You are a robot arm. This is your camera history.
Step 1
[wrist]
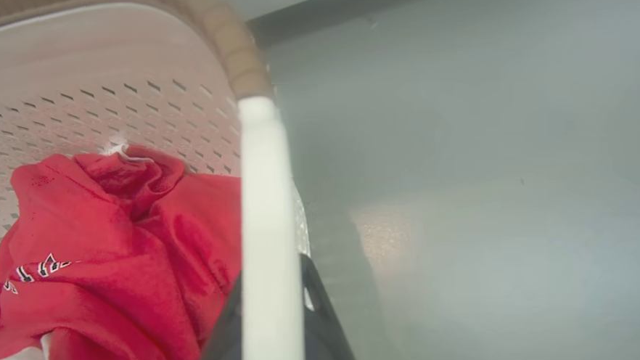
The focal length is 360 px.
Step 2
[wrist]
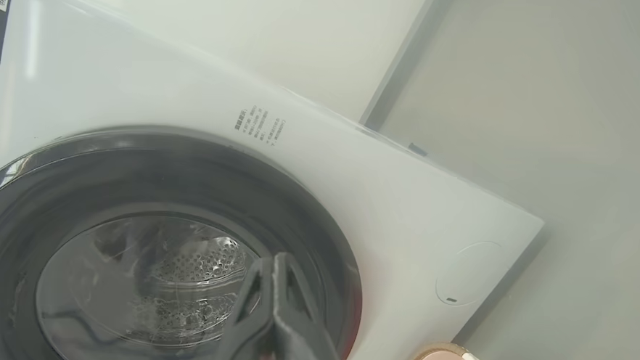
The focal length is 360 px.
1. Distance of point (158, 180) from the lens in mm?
325 millimetres
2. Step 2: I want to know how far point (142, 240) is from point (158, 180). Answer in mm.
138 millimetres
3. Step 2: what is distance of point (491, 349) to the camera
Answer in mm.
532 millimetres
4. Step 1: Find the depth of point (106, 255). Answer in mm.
157 millimetres
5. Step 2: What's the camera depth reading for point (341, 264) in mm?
400 millimetres
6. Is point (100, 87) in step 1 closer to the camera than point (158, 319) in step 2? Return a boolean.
true
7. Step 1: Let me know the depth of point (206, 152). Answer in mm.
188 millimetres
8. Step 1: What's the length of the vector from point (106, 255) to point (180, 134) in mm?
71 millimetres
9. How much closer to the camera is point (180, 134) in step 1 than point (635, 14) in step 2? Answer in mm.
311 millimetres
